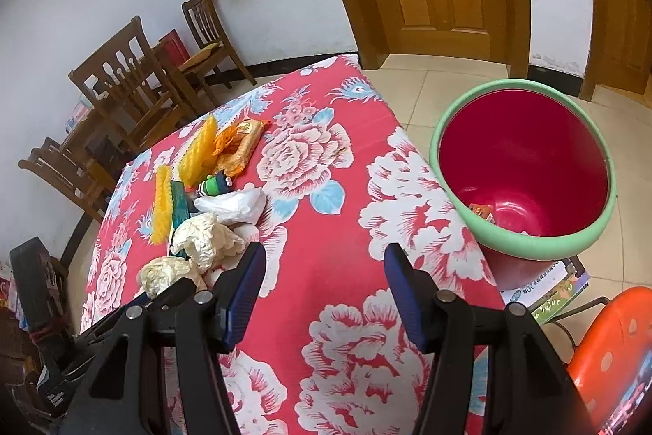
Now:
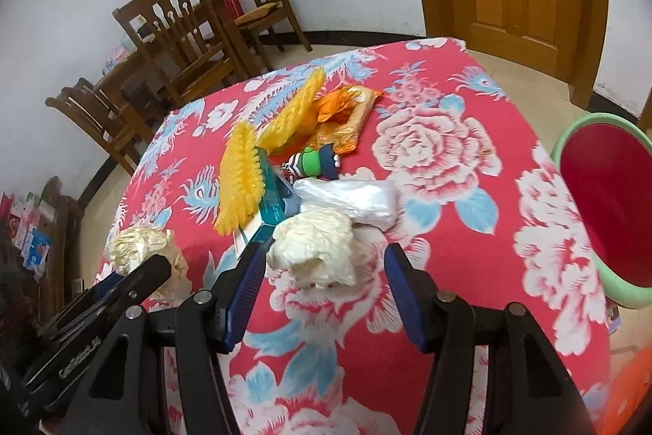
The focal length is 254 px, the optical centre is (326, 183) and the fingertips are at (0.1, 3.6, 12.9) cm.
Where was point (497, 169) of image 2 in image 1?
[349, 161]
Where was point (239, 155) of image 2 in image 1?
[159, 188]
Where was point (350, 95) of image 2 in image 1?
[237, 129]
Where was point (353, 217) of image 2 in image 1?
[231, 218]
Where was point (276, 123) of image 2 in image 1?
[183, 162]
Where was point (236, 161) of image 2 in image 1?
[158, 193]
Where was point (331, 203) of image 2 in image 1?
[216, 210]
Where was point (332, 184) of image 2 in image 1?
[217, 197]
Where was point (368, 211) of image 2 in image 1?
[237, 211]
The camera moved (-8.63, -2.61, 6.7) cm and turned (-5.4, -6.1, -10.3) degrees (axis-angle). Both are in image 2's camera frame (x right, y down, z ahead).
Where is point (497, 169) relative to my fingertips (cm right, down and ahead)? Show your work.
In image 1: (349, 161)
Lens distortion: too large to triangulate
Estimated depth ~ 17.4 cm
Right of the camera ~ 14.1 cm
Down from the camera ~ -1.1 cm
From the fingertips = (right, down, depth) - fingertips = (14.1, -1.1, 17.4) - (0.1, 3.6, 12.9) = (14.0, -4.7, 4.5) cm
Between the fingers? no
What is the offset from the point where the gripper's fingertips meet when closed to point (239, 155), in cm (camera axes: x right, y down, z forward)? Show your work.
In image 1: (159, 188)
Lens distortion: too large to triangulate
Estimated depth ~ 17.9 cm
Right of the camera ~ -6.4 cm
Down from the camera ~ -2.0 cm
From the fingertips = (right, down, depth) - fingertips = (-6.4, -2.0, 17.9) - (0.1, 3.6, 12.9) = (-6.5, -5.6, 5.0) cm
Between the fingers? no
